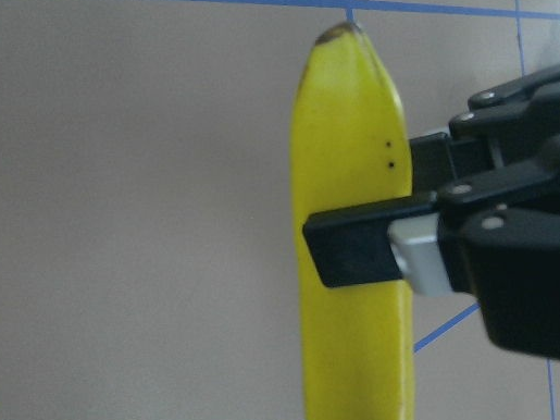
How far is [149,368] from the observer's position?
0.387 meters

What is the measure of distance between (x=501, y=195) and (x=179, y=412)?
0.357 m

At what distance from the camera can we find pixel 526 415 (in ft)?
2.716

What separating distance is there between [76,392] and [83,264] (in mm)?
88

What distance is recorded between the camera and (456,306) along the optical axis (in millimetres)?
677

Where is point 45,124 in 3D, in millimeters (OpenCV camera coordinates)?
(-155, -56, 331)

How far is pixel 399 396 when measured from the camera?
0.169 m

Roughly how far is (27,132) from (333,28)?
25.5 centimetres

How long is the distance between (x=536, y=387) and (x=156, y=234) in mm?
754

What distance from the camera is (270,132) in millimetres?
458

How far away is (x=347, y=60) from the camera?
0.463 feet

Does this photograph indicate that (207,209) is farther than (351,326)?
Yes

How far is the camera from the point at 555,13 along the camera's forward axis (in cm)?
87.4

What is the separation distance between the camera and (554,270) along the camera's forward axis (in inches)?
3.84

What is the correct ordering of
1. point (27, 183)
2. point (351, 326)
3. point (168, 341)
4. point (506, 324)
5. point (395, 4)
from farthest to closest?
point (395, 4), point (168, 341), point (27, 183), point (351, 326), point (506, 324)

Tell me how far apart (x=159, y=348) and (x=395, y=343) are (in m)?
0.271

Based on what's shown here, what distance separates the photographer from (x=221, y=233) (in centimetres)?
42.7

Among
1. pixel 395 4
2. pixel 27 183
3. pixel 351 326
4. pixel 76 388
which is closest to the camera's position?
pixel 351 326

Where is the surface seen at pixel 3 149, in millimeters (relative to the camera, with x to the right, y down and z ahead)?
(-174, -38, 316)

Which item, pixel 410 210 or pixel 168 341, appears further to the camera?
pixel 168 341

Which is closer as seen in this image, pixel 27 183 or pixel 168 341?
pixel 27 183

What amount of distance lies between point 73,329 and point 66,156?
4.66 inches

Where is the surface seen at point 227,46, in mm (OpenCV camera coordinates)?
(-44, -139, 424)
